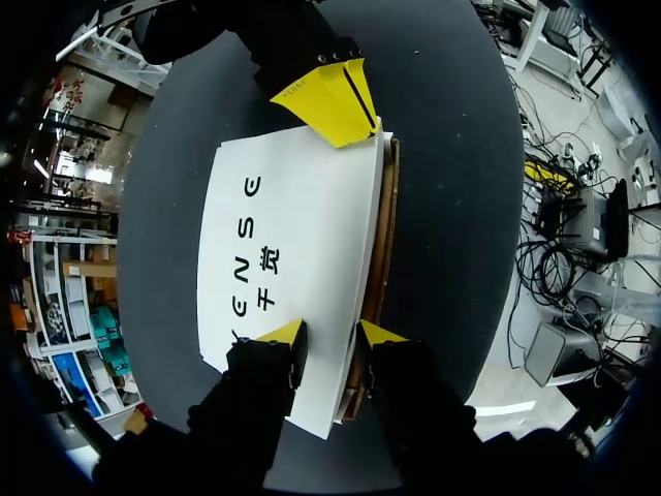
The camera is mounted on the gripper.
please estimate depth for pixel [282, 257]
Report lengths in millimeters.
112

What distance is pixel [433, 236] from the camera at? Report lengths in millimeters.
141

Do you think pixel [395, 112] or pixel [329, 328] is closer to the camera?
pixel [329, 328]

Camera distance of pixel [383, 239]? Report lengths in millimeters.
117

Tell me which of pixel [293, 354] and pixel [411, 123] sits nearer to the lens.
pixel [293, 354]

need distance pixel [395, 112] to pixel [433, 236]
Report lengths in millimeters.
103

